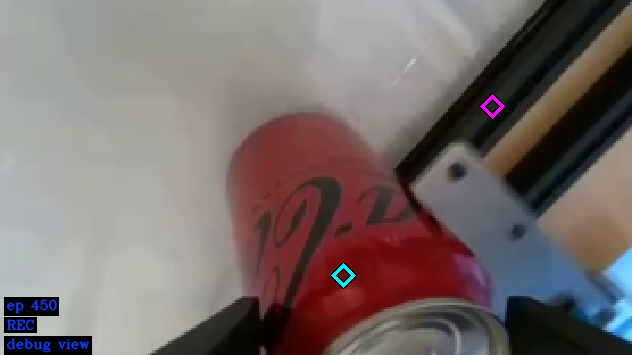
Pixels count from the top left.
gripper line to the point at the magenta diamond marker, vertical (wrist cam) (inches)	1.6 up
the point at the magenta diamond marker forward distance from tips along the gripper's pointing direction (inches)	4.6
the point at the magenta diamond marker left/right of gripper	right
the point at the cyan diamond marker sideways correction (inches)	0.4 left
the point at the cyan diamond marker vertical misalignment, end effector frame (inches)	0.6 up
